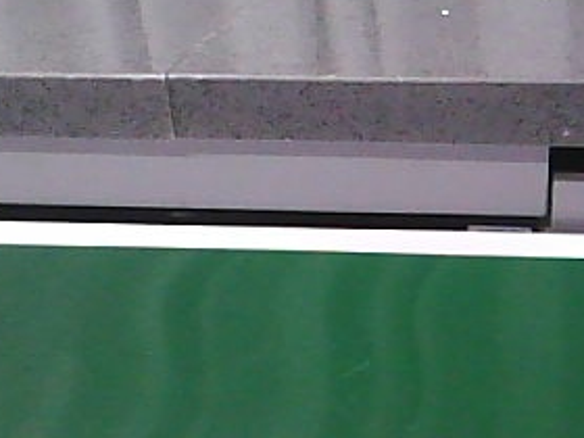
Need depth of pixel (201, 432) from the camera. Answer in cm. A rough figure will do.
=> Roughly 32cm from the viewpoint.
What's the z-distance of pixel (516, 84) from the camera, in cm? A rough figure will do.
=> It's 56cm away.
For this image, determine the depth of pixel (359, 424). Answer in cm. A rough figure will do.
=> 32cm, roughly.
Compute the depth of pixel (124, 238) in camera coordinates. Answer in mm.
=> 631mm.
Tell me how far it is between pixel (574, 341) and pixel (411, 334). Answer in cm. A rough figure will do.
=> I get 6cm.
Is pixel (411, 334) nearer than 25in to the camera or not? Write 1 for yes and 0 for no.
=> 1
